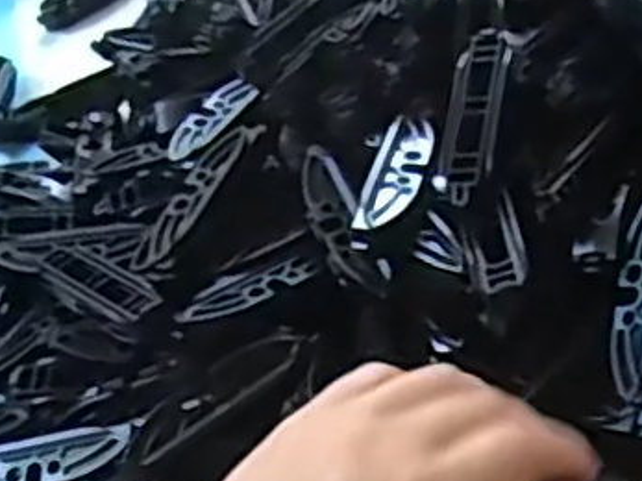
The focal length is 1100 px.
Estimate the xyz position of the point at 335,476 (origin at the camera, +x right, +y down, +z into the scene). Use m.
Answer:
(0.004, 0.061, 0.286)

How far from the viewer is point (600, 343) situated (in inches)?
14.63

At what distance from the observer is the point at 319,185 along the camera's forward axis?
42.9 cm

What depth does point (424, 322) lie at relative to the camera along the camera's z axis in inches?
14.99

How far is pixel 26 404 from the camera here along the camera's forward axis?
446 mm

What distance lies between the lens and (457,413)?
0.979 ft

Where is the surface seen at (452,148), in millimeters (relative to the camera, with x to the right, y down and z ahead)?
(48, -33, 399)

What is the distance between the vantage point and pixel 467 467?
281 mm

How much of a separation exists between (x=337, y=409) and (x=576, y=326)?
10.7 centimetres

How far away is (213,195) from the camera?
1.410 feet

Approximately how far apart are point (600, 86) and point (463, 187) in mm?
67

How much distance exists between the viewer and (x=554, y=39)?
41.4cm

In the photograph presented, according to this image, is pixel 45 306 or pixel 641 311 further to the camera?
pixel 45 306

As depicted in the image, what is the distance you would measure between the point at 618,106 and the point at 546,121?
0.032 meters

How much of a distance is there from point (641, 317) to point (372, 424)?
0.116 metres

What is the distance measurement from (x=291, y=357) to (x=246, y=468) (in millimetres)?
87

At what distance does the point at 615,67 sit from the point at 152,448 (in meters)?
0.218

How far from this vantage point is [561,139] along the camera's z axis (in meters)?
0.392

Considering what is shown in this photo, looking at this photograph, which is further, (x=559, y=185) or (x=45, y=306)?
(x=45, y=306)

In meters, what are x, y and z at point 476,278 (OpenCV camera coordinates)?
(0.053, 0.013, 0.373)

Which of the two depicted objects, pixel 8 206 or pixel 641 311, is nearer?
pixel 641 311
